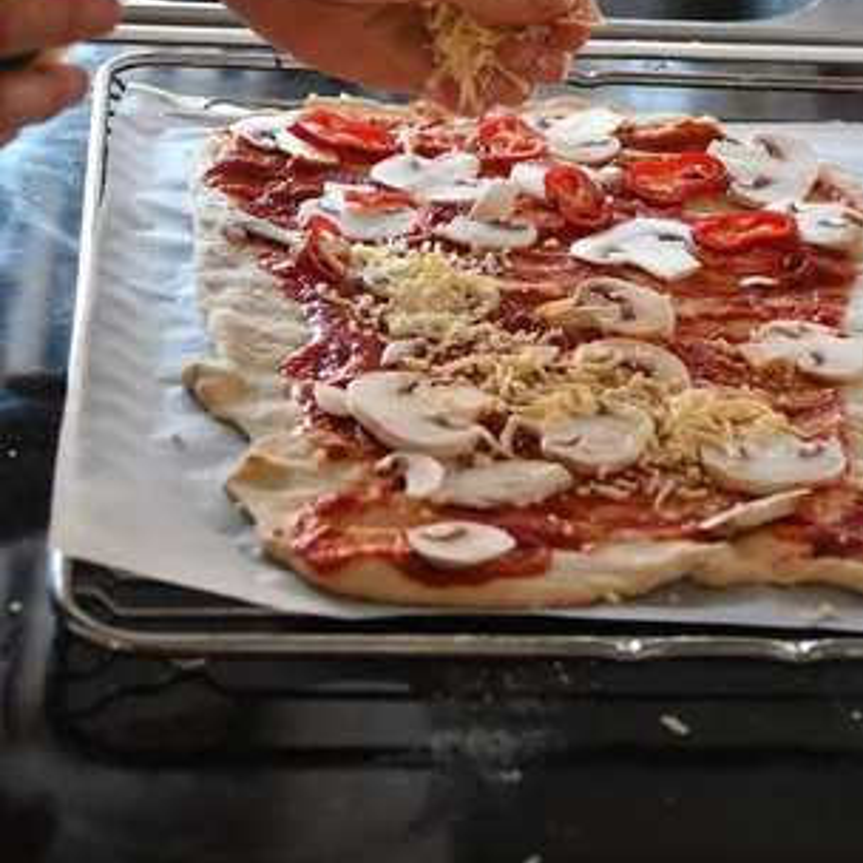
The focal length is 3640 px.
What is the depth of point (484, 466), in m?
1.378
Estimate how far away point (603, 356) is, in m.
1.450
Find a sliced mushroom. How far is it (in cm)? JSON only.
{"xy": [773, 464], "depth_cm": 138.5}
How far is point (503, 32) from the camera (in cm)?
156.0
